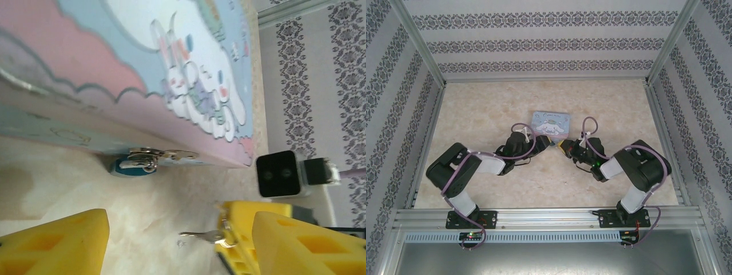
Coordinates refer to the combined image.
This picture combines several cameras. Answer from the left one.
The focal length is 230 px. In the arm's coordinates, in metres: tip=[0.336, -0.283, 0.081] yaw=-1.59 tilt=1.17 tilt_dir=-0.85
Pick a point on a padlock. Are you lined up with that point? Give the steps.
Padlock: at (134, 165)
Spot straight below the gripper: (77, 211)
Error right in the image: about 0.007 m
Error up in the image: about 0.025 m
Image right, in the arm's axes = (cos(yaw), sin(yaw)) = (cos(-1.59), sin(-1.59)) = (-0.019, -1.000)
Image up, in the arm's axes = (-sin(yaw), cos(yaw)) = (1.000, -0.019)
Move = error right * image right + error up * image up = 0.007 * (-0.019, -1.000) + 0.025 * (1.000, -0.019) = (0.025, -0.007) m
New position = tip + move = (0.336, -0.283) + (0.025, -0.007) = (0.361, -0.290) m
Distance to move = sqrt(0.025^2 + (-0.007)^2) = 0.026 m
Lined up (within 0.02 m)? 0.026 >= 0.02, so no
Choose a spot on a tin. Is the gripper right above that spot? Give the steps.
Tin: at (171, 69)
Spot straight below the gripper: (77, 211)
Error right in the image: about -0.021 m (as if seen from straight overhead; perspective puts the point's pixel right of the landing spot)
Error up in the image: about 0.058 m
Image right, in the arm's axes = (cos(yaw), sin(yaw)) = (cos(-1.59), sin(-1.59)) = (-0.019, -1.000)
Image up, in the arm's axes = (-sin(yaw), cos(yaw)) = (1.000, -0.019)
Move = error right * image right + error up * image up = -0.021 * (-0.019, -1.000) + 0.058 * (1.000, -0.019) = (0.058, 0.020) m
New position = tip + move = (0.336, -0.283) + (0.058, 0.020) = (0.394, -0.263) m
Distance to move = sqrt(0.058^2 + 0.020^2) = 0.061 m
Lined up (within 0.02 m)? 0.061 >= 0.02, so no
